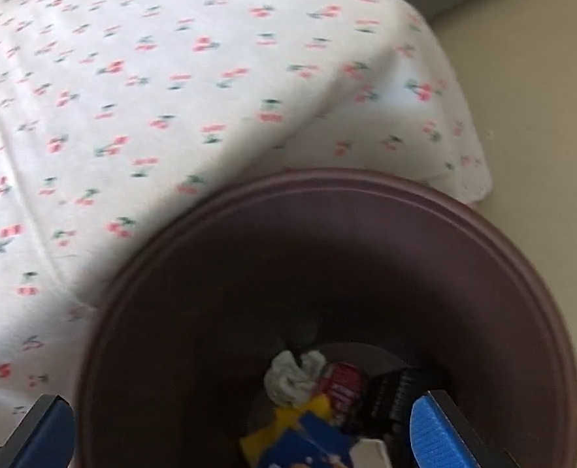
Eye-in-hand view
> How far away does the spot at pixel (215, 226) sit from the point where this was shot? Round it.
10 inches from the camera.
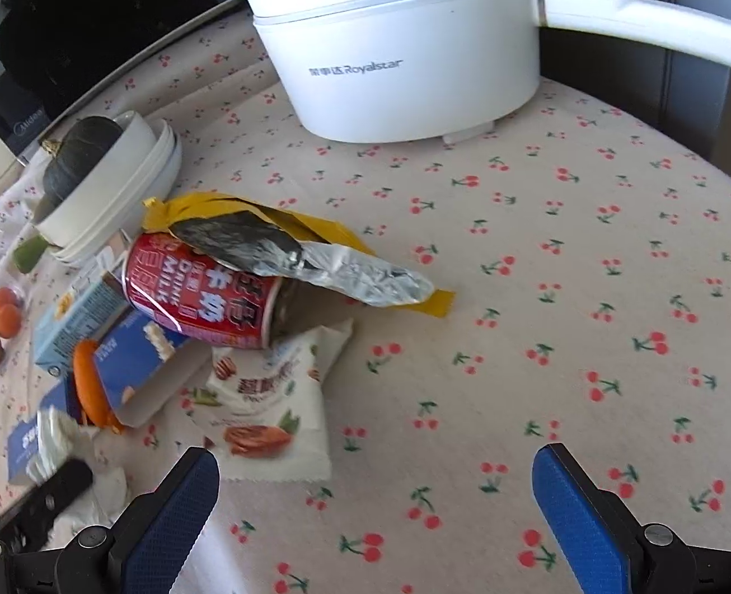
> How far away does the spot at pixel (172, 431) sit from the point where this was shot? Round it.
8 inches from the camera.
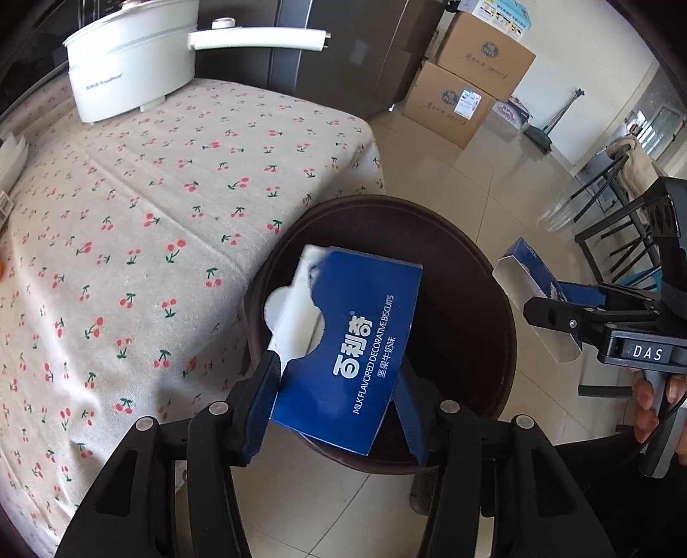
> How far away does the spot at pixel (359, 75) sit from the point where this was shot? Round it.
21 inches from the camera.
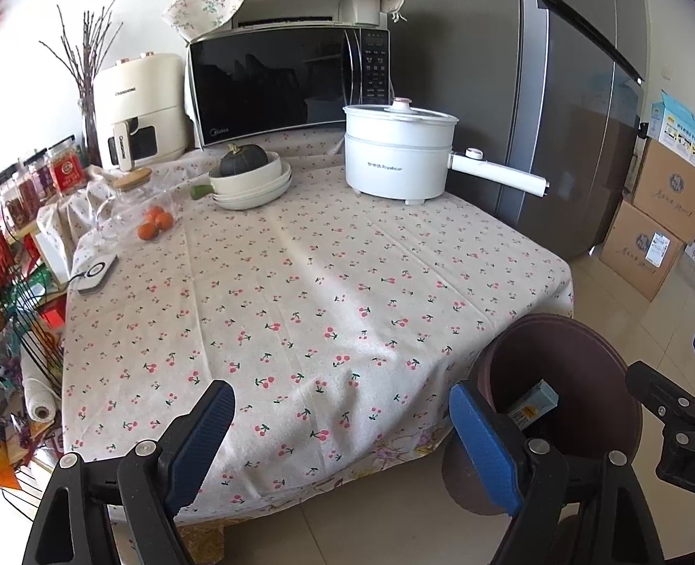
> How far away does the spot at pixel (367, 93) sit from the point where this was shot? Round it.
25 inches from the camera.
